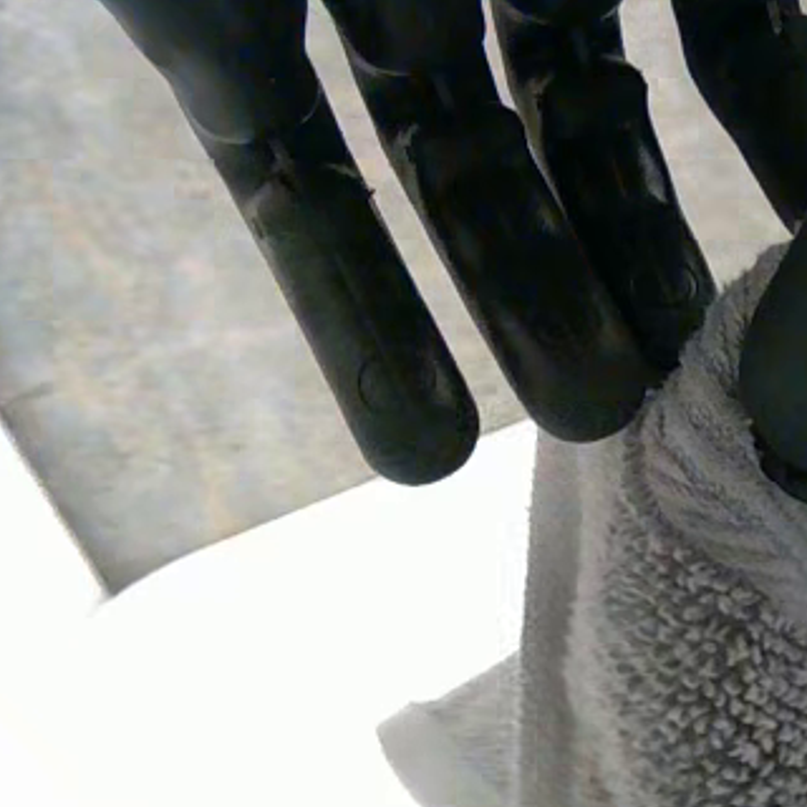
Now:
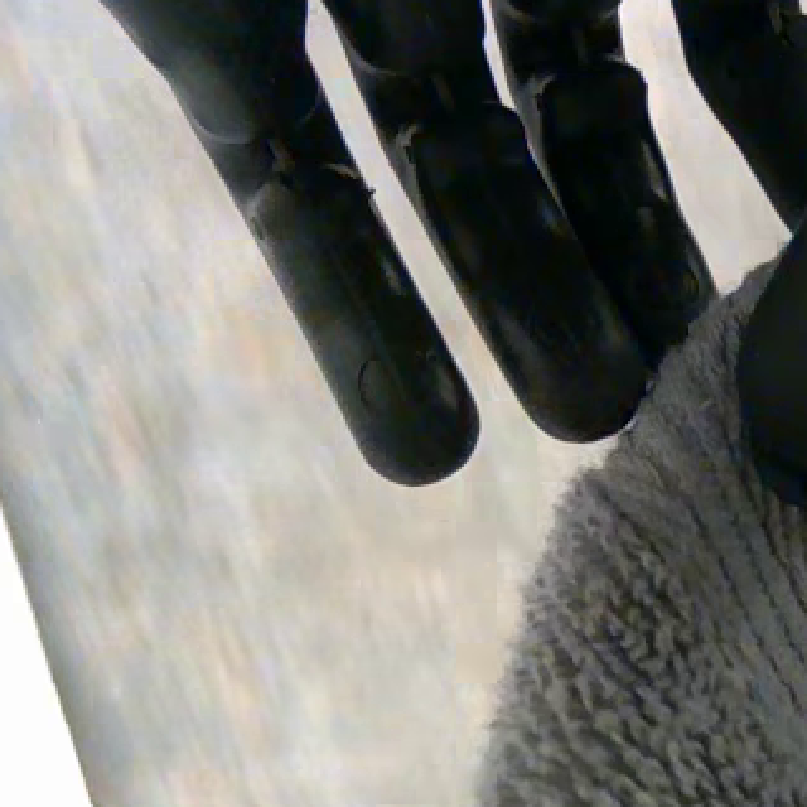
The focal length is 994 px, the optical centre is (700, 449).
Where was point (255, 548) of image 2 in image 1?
[95, 101]
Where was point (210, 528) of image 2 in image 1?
[36, 79]
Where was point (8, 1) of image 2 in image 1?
out of view
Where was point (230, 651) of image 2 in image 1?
[93, 220]
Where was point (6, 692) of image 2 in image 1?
out of view
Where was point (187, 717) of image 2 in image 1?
[63, 294]
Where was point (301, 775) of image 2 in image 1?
[199, 348]
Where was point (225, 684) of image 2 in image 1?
[96, 256]
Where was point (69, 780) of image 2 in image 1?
out of view
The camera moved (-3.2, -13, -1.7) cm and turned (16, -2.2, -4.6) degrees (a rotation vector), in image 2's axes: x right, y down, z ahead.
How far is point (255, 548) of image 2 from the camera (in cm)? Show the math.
Match in image 1: (95, 101)
Lens distortion: too large to triangulate
Estimated depth ≈ 66.0 cm
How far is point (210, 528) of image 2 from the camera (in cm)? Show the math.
Match in image 1: (36, 79)
Lens distortion: too large to triangulate
Estimated depth ≈ 65.5 cm
